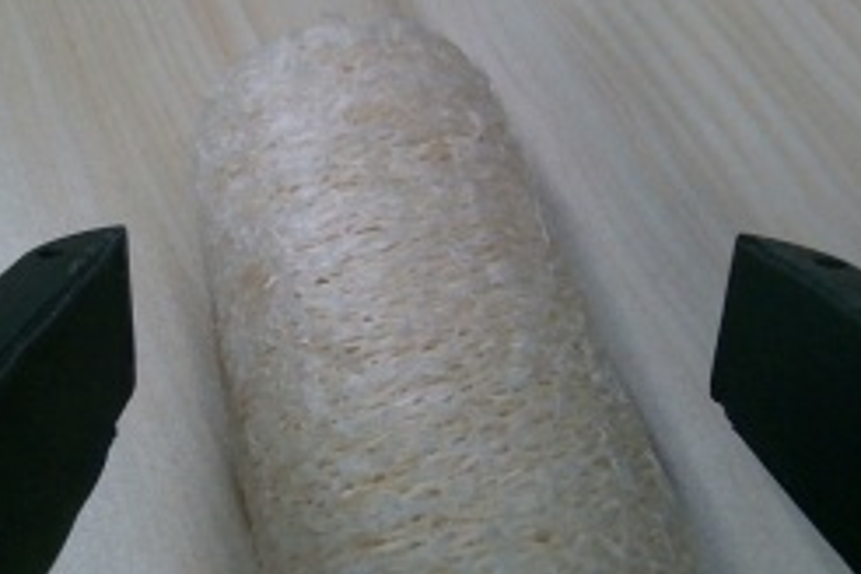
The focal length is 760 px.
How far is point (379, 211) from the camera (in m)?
0.087
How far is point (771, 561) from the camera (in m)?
0.113
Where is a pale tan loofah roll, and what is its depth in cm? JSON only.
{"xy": [460, 502], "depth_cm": 7.3}
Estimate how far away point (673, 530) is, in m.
0.078
